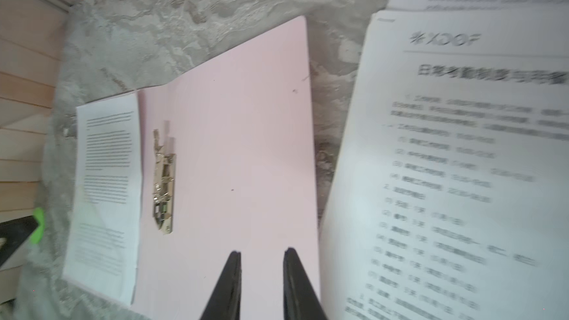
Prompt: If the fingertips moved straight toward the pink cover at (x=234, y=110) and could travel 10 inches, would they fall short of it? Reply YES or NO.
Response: NO

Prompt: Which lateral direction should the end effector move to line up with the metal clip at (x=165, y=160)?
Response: Left

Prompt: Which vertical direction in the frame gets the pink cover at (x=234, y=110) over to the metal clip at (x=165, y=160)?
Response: Down

